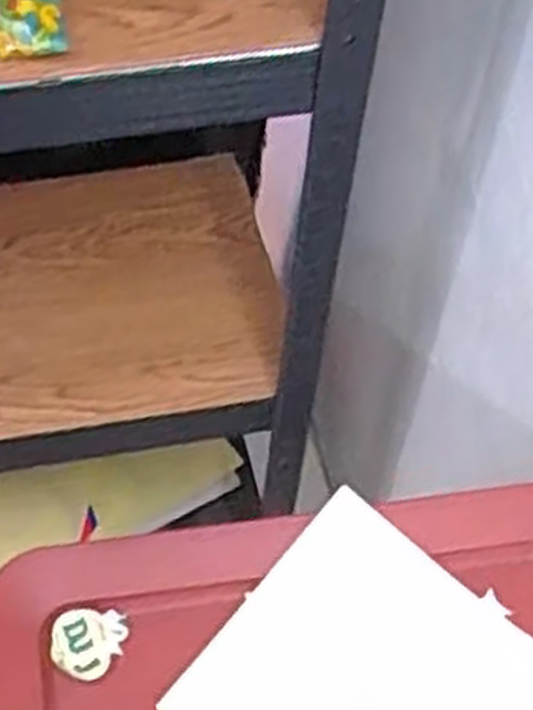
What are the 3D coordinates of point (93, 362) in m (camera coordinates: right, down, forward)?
(-0.154, 0.007, 0.946)

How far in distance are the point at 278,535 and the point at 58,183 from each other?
1.844 feet

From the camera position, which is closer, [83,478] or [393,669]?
[393,669]

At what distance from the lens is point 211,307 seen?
993 millimetres

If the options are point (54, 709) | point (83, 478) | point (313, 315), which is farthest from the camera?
point (83, 478)

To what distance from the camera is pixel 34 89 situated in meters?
0.605

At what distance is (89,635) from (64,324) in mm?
424

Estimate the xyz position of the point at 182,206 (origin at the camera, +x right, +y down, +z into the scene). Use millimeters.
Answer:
(-85, -149, 1067)

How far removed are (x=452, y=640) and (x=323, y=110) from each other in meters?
0.324

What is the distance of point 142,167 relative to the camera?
43.04 inches

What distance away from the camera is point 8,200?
1.050 metres

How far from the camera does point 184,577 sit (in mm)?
623

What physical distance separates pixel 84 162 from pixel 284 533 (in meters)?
0.580

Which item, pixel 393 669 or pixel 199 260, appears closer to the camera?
pixel 393 669

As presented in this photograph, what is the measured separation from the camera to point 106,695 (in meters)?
0.588

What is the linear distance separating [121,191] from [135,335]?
181mm

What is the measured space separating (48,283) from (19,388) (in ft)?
0.403

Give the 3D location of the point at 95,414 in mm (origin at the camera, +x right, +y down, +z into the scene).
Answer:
(-145, 50, 904)

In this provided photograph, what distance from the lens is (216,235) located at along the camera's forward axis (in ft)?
3.434

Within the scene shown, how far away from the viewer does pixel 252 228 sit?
1.057 meters

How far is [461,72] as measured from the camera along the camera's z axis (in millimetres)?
801

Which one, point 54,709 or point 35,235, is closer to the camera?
point 54,709

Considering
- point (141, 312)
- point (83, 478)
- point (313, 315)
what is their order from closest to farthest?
point (313, 315), point (141, 312), point (83, 478)
